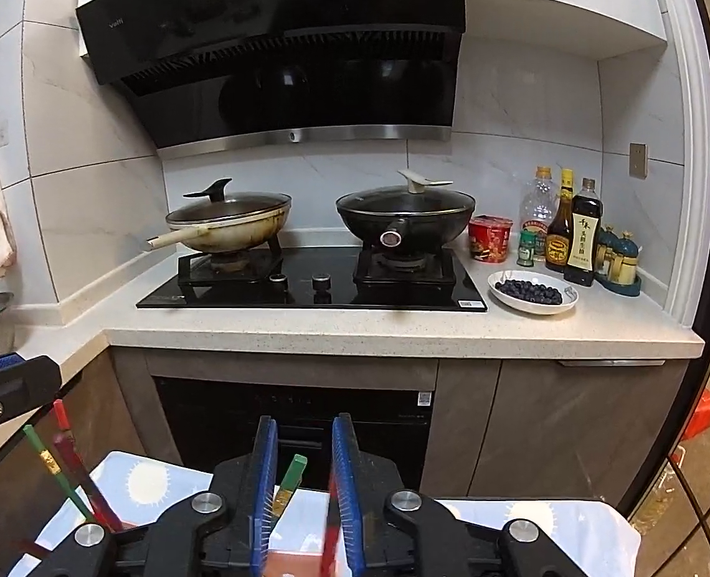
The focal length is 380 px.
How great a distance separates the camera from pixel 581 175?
3.473 ft

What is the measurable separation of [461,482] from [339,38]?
104.7 centimetres

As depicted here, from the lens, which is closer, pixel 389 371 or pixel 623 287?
pixel 389 371

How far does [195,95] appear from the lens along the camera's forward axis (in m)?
0.917

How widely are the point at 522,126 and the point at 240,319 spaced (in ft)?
3.212

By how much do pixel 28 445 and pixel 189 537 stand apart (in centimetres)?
68.3

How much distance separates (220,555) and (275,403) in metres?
0.711

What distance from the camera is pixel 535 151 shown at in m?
1.053

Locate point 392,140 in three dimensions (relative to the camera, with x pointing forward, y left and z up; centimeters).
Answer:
(108.3, -11.8, 43.8)

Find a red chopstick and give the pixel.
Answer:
[328, 538]

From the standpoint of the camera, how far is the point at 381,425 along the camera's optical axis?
2.405 ft

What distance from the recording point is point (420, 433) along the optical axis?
73.2cm

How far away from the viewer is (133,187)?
98.6 cm

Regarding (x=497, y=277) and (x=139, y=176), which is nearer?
(x=497, y=277)

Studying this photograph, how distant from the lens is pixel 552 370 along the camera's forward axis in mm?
651

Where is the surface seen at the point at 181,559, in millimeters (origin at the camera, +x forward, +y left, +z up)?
(52, 30, -48)

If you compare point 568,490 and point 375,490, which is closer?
point 375,490

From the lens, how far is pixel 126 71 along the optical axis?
0.729 metres
